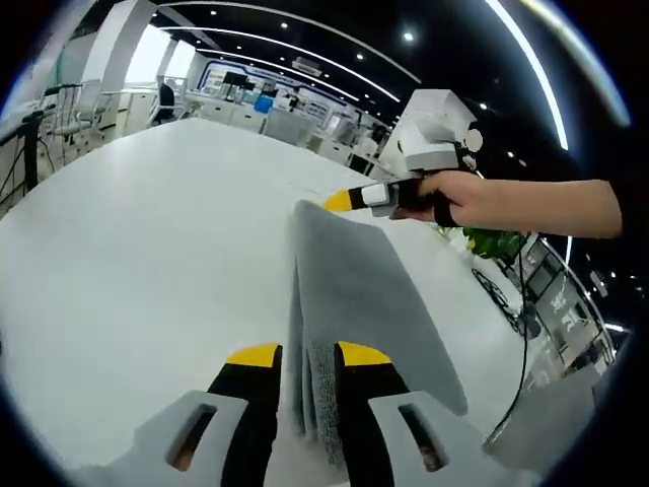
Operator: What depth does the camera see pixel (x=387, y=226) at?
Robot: Around 0.55m.
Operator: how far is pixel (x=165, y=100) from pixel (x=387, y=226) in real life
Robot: About 2.45m apart.
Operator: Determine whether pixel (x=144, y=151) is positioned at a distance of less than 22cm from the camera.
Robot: No.
